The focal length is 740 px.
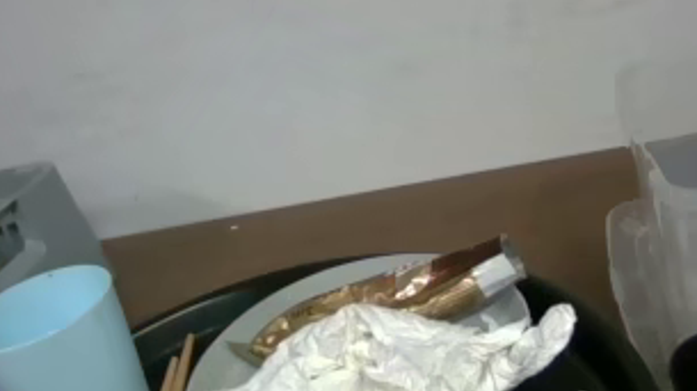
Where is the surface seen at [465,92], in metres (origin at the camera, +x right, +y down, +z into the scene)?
(0.094, -0.081, 0.591)

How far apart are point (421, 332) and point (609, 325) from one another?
0.093 metres

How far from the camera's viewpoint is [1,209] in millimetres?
525

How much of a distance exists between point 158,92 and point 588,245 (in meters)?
0.369

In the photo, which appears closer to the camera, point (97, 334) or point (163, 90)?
point (97, 334)

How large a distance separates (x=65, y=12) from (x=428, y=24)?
11.26 inches

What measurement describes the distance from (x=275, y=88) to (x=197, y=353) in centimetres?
24.0

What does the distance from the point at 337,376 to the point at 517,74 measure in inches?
12.42

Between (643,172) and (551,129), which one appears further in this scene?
(551,129)

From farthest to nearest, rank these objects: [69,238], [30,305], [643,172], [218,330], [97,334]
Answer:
[69,238] > [218,330] > [30,305] > [97,334] > [643,172]

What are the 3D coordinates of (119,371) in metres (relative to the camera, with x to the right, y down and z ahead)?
(-0.117, 0.092, 0.392)

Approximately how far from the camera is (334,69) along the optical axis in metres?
0.602

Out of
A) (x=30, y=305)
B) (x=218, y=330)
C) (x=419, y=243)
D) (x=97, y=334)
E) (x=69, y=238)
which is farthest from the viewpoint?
(x=69, y=238)

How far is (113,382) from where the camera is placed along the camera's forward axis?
0.389 metres

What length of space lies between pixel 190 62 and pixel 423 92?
188mm

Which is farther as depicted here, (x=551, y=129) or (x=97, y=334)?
(x=551, y=129)

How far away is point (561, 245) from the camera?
1.558 ft

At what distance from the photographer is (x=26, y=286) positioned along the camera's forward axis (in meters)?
0.420

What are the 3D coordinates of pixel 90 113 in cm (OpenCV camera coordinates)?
(-21.3, -6.7, 65.3)

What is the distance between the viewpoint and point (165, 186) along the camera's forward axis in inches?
26.42

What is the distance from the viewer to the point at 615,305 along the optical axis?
40.2 centimetres

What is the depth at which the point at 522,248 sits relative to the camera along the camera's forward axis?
19.11 inches

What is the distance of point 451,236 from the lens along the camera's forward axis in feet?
1.728
